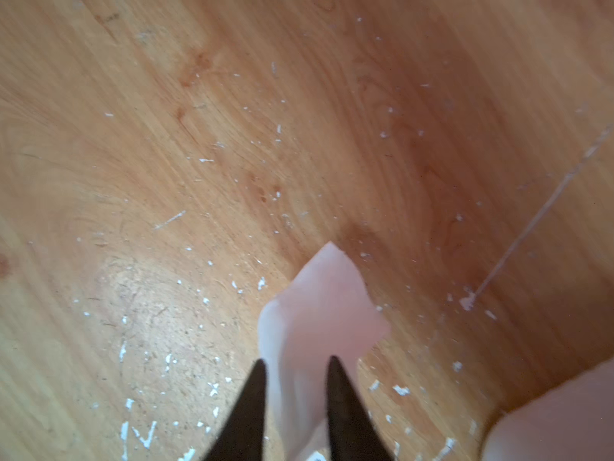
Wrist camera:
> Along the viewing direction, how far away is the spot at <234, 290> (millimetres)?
That's 173 millimetres.
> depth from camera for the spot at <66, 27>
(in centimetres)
It's roughly 15.8 centimetres from the lens.
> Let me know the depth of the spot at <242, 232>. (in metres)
Depth: 0.174 metres.
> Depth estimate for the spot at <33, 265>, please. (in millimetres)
Depth: 157 millimetres.
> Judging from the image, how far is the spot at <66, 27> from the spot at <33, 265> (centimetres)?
Around 14.4 centimetres, point to point.
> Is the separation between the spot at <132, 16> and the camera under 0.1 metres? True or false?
False.
